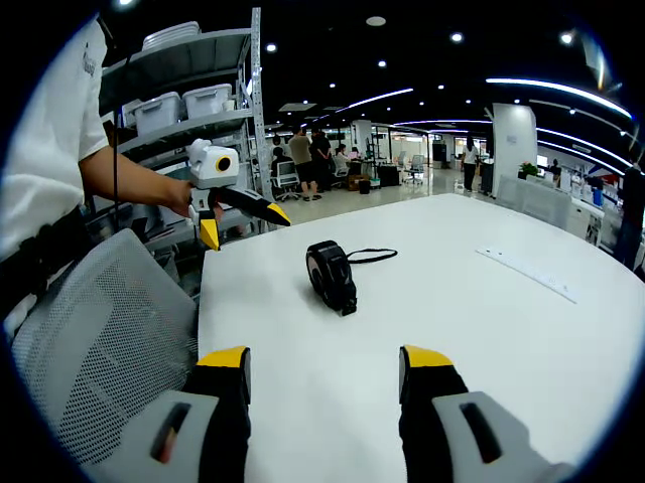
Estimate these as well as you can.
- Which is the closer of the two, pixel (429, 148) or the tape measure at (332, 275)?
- the tape measure at (332, 275)
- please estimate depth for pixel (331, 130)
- roughly 556.8 cm
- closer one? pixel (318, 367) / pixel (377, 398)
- pixel (377, 398)
